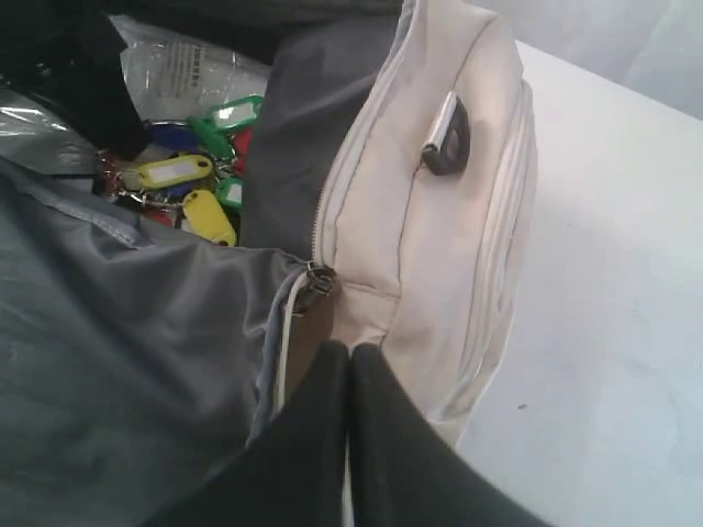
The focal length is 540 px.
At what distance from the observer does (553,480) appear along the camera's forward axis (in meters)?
0.366

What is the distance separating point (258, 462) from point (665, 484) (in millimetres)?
405

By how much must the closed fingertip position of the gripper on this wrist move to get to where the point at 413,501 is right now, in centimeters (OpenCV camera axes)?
(0.8, -0.1, -5.7)

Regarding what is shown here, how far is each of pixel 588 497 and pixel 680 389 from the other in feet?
0.411

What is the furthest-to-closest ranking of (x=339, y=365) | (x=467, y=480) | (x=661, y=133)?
(x=661, y=133)
(x=339, y=365)
(x=467, y=480)

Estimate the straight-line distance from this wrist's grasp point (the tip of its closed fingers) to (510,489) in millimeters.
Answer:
292

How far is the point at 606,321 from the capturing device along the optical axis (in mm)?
446

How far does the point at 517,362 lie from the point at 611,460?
8.7 centimetres

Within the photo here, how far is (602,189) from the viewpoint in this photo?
533 mm

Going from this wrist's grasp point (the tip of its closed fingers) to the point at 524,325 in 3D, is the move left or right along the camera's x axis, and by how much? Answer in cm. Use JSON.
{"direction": "right", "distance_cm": 13.9}

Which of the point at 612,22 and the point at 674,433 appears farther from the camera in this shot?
the point at 612,22

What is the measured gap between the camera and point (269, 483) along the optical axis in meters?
0.066

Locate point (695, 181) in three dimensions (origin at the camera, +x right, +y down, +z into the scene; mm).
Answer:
(354, -60, 560)

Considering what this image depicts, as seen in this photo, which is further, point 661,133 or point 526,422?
point 661,133

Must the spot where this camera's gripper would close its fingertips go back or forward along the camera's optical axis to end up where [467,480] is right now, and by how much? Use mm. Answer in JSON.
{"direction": "back", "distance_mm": 50}

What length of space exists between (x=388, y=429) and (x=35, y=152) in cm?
40.8

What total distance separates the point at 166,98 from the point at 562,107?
415 mm

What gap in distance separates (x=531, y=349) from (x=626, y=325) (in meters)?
0.091

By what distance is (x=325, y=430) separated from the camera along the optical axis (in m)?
0.081

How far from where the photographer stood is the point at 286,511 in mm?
60

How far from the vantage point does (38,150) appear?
0.402 meters

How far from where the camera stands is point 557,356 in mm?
421

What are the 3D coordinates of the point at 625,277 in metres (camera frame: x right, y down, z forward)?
(0.239, 0.032, 0.475)

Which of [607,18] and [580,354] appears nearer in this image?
[580,354]

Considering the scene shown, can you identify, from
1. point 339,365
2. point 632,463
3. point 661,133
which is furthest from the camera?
point 661,133

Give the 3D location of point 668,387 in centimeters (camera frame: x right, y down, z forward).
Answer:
(24.4, 11.3, 42.0)

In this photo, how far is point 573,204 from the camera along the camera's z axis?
0.517m
